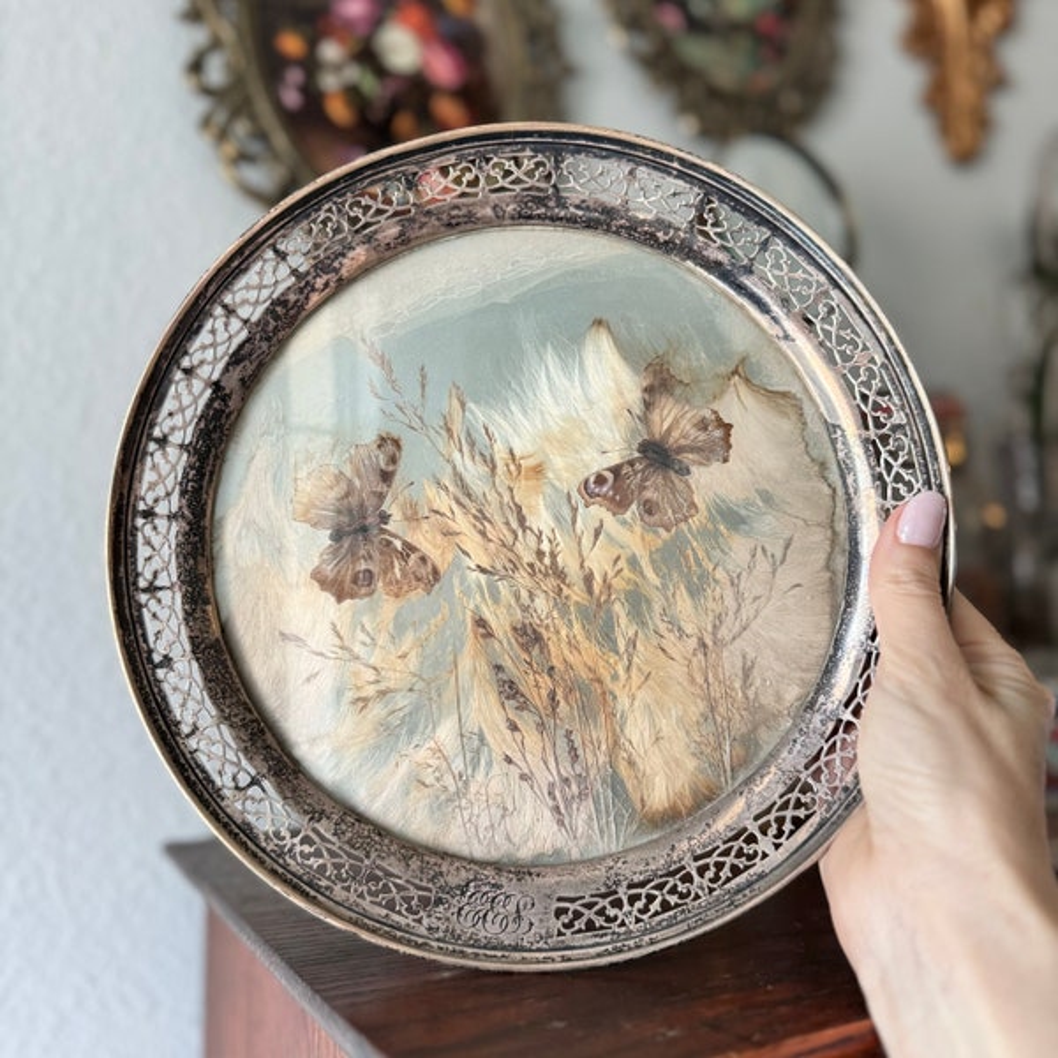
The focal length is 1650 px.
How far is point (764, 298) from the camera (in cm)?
52.3
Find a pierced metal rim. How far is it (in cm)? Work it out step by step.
Position in the image: (124, 535)
Opposite edges: (420, 147), (448, 958)
Apparent span = sqrt((448 - 420)**2 + (958 - 147)**2) = 811 px
Physical span ~ 25.0 cm
Distance = focal length * physical span / apparent span = 1650 * 25.0 / 811 = 50.9 cm
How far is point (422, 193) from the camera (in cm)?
51.3
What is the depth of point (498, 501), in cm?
52.0
